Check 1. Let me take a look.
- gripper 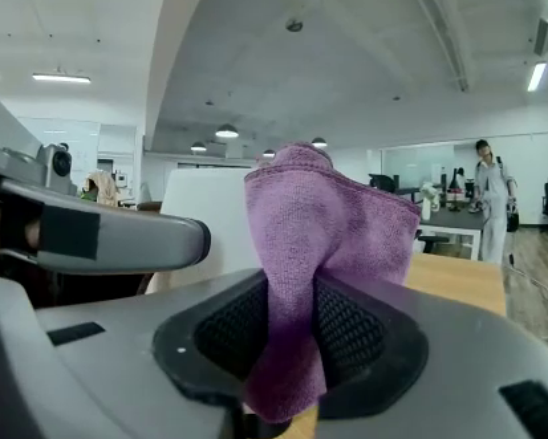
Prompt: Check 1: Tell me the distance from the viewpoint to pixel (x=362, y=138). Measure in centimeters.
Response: Depth: 596 centimetres.

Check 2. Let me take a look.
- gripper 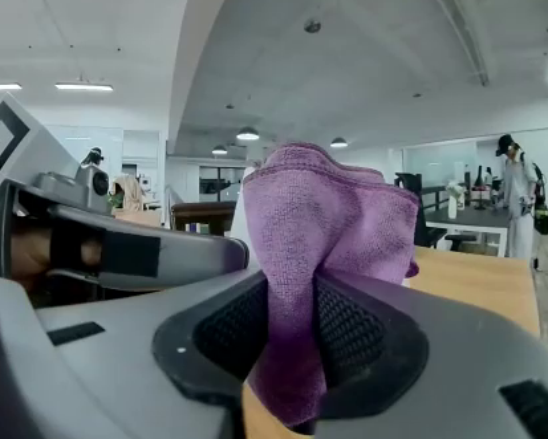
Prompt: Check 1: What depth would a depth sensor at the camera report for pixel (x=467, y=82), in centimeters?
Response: I'd estimate 268 centimetres.

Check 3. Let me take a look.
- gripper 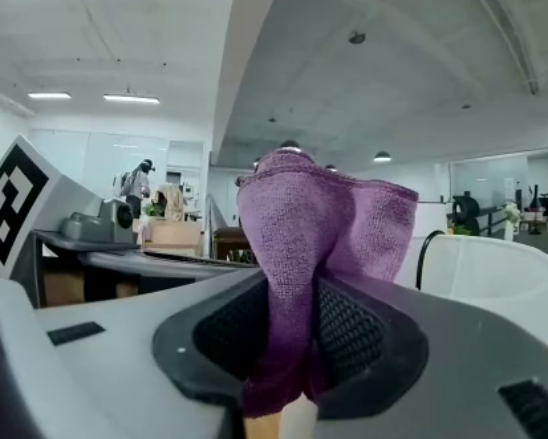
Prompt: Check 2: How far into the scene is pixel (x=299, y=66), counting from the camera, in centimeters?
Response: 349 centimetres from the camera.

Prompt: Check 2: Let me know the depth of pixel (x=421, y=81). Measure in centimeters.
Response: It's about 344 centimetres away.

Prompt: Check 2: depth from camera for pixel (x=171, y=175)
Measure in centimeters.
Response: The depth is 737 centimetres.

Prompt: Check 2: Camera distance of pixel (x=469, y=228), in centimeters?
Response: 123 centimetres.

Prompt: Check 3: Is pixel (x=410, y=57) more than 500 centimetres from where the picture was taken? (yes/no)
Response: no

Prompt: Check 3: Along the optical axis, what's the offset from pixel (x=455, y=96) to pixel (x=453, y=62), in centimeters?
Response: Around -102 centimetres, I think.

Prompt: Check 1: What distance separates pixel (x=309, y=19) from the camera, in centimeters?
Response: 207 centimetres, roughly.

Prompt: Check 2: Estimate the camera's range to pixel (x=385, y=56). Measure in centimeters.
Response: Roughly 278 centimetres.

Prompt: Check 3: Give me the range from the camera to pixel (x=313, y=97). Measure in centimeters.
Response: The depth is 430 centimetres.

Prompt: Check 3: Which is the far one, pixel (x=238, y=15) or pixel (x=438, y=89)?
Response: Pixel (x=438, y=89), it's more distant.

